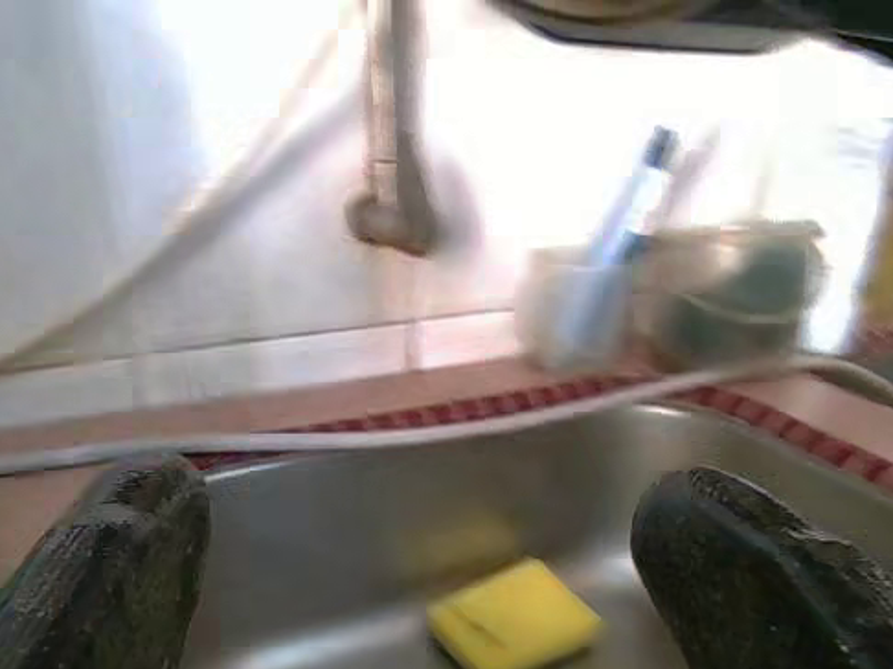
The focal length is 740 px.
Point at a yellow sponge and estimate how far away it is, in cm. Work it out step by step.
Pixel: (517, 620)
Opposite edges: (448, 653), (574, 594)
Span in pixels = sqrt((574 - 448)^2 + (653 - 594)^2) = 139 px
True span ≈ 9.6 cm
Distance from the camera = focal length * true span / span in pixels = 740 * 9.6 / 139 = 51.1 cm
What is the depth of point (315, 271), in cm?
48.3
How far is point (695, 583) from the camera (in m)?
0.089
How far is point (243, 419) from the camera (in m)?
0.464
